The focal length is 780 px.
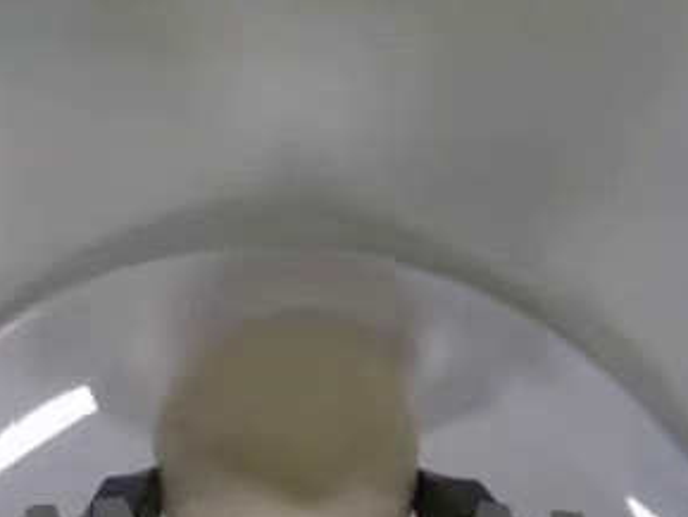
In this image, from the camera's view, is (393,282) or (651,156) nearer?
(393,282)

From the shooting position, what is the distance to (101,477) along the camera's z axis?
0.805ft

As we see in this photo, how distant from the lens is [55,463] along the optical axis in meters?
0.241

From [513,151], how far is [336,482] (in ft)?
0.449

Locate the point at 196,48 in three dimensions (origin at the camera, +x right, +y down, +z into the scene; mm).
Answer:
(-54, -75, 281)

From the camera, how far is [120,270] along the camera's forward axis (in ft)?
0.797

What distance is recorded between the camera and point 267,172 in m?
0.277

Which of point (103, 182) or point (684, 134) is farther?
point (684, 134)

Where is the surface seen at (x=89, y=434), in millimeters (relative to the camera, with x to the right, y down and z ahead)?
(-83, 57, 244)

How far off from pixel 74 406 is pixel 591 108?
0.210m

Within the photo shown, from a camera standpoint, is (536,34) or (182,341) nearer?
(182,341)

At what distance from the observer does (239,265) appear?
250mm

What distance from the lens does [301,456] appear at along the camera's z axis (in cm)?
22.4

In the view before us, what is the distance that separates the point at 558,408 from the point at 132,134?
17.3 centimetres

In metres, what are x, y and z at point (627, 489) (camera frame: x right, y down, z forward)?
(0.092, 0.076, 0.265)

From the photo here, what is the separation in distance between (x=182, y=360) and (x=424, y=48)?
142mm

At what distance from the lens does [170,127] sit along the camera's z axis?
275 mm

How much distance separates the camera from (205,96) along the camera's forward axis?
27.8cm

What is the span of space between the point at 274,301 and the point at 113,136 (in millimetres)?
84

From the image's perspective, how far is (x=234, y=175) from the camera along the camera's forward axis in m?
0.275

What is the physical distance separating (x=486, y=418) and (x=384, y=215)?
77mm
